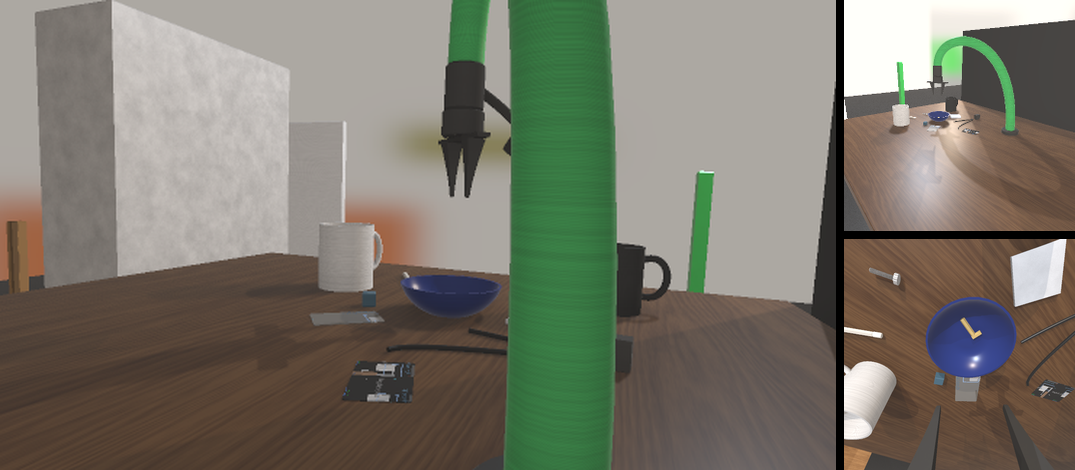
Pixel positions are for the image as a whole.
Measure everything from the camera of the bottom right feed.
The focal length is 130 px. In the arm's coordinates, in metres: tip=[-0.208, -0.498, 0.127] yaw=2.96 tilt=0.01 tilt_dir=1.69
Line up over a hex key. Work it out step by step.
Hex key: at (970, 329)
Spot straight below the gripper: (963, 328)
Error right in the image ~ 0.011 m
Error up in the image ~ 0.001 m
Image right, in the arm's axes = (cos(yaw), sin(yaw)) = (cos(2.96), sin(2.96)) = (-0.984, 0.181)
Image up, in the arm's axes = (-sin(yaw), cos(yaw)) = (-0.181, -0.984)
Move = error right * image right + error up * image up = 0.011 * (-0.984, 0.181) + 0.001 * (-0.181, -0.984) = (-0.011, 0.001) m
Goal = tip + move = (-0.208, -0.498) + (-0.011, 0.001) = (-0.219, -0.497) m
Length of the move = sqrt((-0.011)**2 + 0.001**2) = 0.011 m
Lined up to begin with (within 0.02 m)? 0.011 < 0.02, so yes
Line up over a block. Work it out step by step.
Block: at (939, 378)
Spot straight below the gripper: (963, 328)
Error right in the image ~ -0.047 m
Error up in the image ~ -0.101 m
Image right, in the arm's axes = (cos(yaw), sin(yaw)) = (cos(2.96), sin(2.96)) = (-0.984, 0.181)
Image up, in the arm's axes = (-sin(yaw), cos(yaw)) = (-0.181, -0.984)
Move = error right * image right + error up * image up = -0.047 * (-0.984, 0.181) + (-0.101) * (-0.181, -0.984) = (0.065, 0.091) m
Goal = tip + move = (-0.208, -0.498) + (0.065, 0.091) = (-0.143, -0.407) m
Length of the move = sqrt(0.065**2 + 0.091**2) = 0.112 m
Lined up to begin with (within 0.02 m)? 0.112 >= 0.02, so no
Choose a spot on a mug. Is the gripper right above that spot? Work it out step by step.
Mug: at (851, 397)
Spot straight below the gripper: (963, 328)
Error right in the image ~ -0.168 m
Error up in the image ~ -0.074 m
Image right, in the arm's axes = (cos(yaw), sin(yaw)) = (cos(2.96), sin(2.96)) = (-0.984, 0.181)
Image up, in the arm's axes = (-sin(yaw), cos(yaw)) = (-0.181, -0.984)
Move = error right * image right + error up * image up = -0.168 * (-0.984, 0.181) + (-0.074) * (-0.181, -0.984) = (0.179, 0.042) m
Goal = tip + move = (-0.208, -0.498) + (0.179, 0.042) = (-0.029, -0.456) m
Length of the move = sqrt(0.179**2 + 0.042**2) = 0.184 m
Lined up (within 0.02 m)? 0.184 >= 0.02, so no
